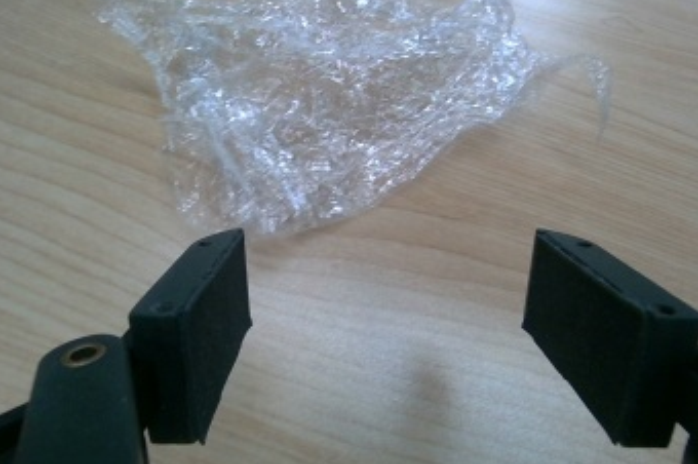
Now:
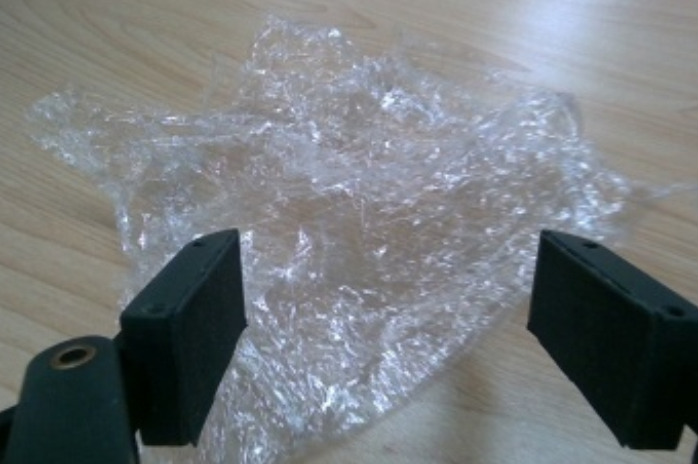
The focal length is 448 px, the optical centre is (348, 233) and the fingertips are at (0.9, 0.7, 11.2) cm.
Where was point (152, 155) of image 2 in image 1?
[183, 29]
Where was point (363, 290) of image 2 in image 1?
[343, 129]
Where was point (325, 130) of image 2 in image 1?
[314, 19]
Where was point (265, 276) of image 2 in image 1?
[271, 119]
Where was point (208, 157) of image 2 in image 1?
[225, 34]
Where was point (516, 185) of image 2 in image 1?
[459, 58]
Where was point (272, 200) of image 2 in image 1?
[274, 67]
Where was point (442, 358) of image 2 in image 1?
[402, 175]
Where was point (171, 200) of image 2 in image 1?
[197, 65]
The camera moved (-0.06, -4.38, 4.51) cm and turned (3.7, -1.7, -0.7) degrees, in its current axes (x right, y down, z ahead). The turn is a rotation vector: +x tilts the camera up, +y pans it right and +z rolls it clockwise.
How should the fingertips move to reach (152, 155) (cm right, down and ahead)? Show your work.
In image 1: (183, 29)
Lens distortion: small
With the camera's turn undone = (183, 29) rotated by (-3.7, 1.7, 0.7) degrees = (204, 63)
Shift in y = 63 - 155 = -92 px
Pixels from centre = 63 - 233 = -170 px
Depth = (focal length * move down - pixels from centre * move ahead) / shift = (448 * (-4.38) - (-170) * 4.51) / (-92) = (-1962.24 - (-766.7)) / (-92) = -1195.54 / (-92) = 13.0 cm
Right of the camera = (x - centre x) * depth / focal length = (152 - 348) * 13.0 / 448 = -5.7 cm
Down from the camera = (y - centre y) * depth / focal length = (155 - 233) * 13.0 / 448 = -2.3 cm
Offset = (right, down, depth) - fingertips = (-5.7, -2.3, 13.0) - (0.9, 0.7, 11.2) = (-6.6, -3.0, 1.8) cm
Between the fingers? no
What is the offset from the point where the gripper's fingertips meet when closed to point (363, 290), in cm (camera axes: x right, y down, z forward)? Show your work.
In image 1: (343, 129)
Lens distortion: small
With the camera's turn undone = (343, 129) rotated by (-3.7, 1.7, 0.7) degrees = (357, 159)
Shift in y = 159 - 290 = -131 px
Pixels from centre = 159 - 233 = -74 px
Depth = (focal length * move down - pixels from centre * move ahead) / shift = (448 * (-4.38) - (-74) * 4.51) / (-131) = (-1962.24 - (-333.74)) / (-131) = -1628.5 / (-131) = 12.4 cm
Right of the camera = (x - centre x) * depth / focal length = (363 - 348) * 12.4 / 448 = 0.4 cm
Down from the camera = (y - centre y) * depth / focal length = (290 - 233) * 12.4 / 448 = 1.6 cm
Offset = (right, down, depth) - fingertips = (0.4, 1.6, 12.4) - (0.9, 0.7, 11.2) = (-0.5, 0.9, 1.2) cm
Between the fingers? maybe
